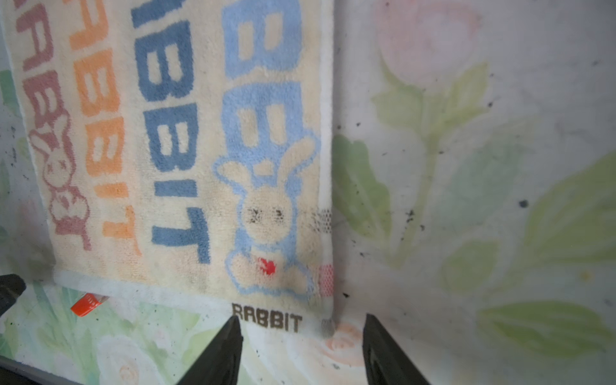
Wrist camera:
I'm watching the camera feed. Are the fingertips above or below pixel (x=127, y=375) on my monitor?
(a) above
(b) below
(a)
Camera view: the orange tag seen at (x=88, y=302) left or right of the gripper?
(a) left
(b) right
(a)
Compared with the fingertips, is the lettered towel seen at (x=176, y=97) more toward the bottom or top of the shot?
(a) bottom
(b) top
(b)
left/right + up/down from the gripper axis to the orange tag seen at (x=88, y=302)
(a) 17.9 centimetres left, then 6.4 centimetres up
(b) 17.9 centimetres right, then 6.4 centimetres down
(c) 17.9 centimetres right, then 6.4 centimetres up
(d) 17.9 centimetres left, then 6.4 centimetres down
(d)
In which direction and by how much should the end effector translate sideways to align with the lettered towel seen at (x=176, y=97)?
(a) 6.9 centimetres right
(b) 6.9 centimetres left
(b)
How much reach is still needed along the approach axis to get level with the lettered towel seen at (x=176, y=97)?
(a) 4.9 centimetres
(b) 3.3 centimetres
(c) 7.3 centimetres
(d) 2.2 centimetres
(c)
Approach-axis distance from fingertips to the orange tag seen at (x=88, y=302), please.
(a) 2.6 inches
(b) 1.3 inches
(a)
